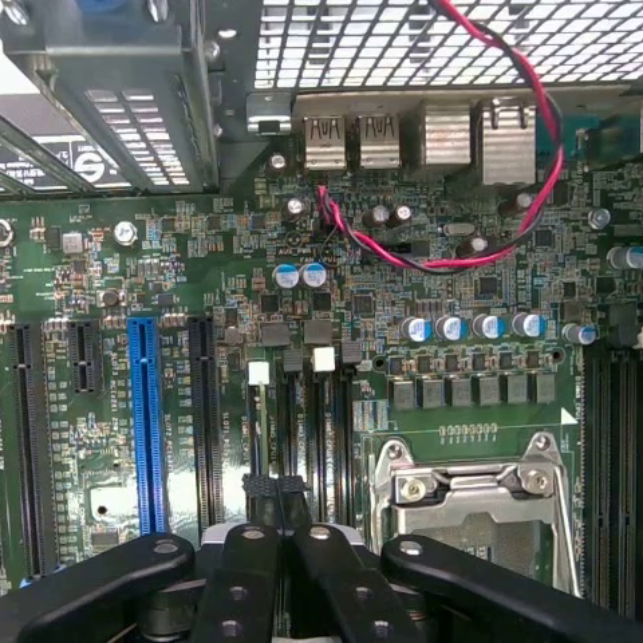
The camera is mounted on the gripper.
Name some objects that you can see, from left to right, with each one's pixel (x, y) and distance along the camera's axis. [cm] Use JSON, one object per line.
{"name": "black expansion slot", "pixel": [39, 525], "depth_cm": 18.7}
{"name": "blue expansion slot", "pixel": [142, 332], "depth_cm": 18.2}
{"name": "black memory slot", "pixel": [204, 371], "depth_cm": 18.3}
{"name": "cylindrical capacitor", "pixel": [286, 276], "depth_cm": 18.1}
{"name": "cylindrical capacitor", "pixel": [314, 275], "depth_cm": 18.1}
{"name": "cylindrical capacitor", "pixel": [418, 330], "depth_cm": 18.4}
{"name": "cylindrical capacitor", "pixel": [449, 328], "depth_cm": 18.4}
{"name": "cylindrical capacitor", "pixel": [485, 326], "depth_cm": 18.5}
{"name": "cylindrical capacitor", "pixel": [523, 323], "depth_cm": 18.6}
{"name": "cylindrical capacitor", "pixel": [575, 334], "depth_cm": 18.9}

